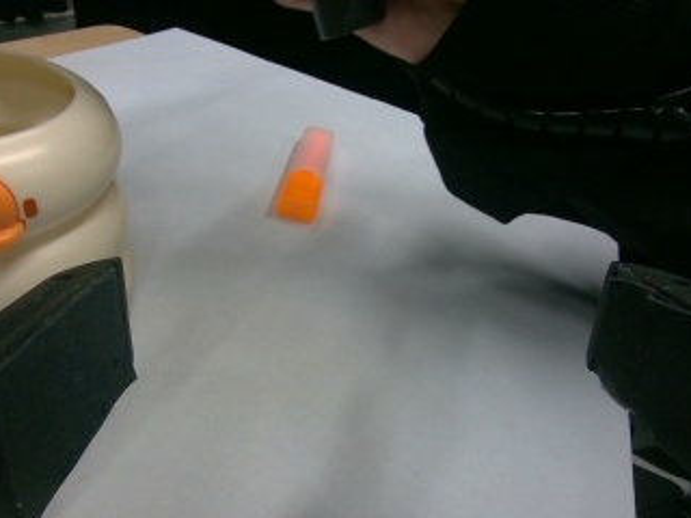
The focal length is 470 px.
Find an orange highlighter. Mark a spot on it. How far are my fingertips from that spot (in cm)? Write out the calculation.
Where the fingertips would meet: pixel (355, 290), depth ~ 11.4 cm
Orange highlighter: pixel (296, 201), depth ~ 29.6 cm
Ahead = object depth - fingertip depth = 29.6 - 11.4 = 18.2 cm
Right of the fingertips ~ -2.1 cm
Down from the fingertips ~ -4.4 cm
Total distance = sqrt(ahead**2 + right**2 + down**2) = sqrt(18.2**2 + (-2.1)**2 + (-4.4)**2) = 18.8 cm
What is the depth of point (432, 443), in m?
0.197
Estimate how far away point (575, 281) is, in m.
0.308
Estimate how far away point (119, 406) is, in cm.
18.4
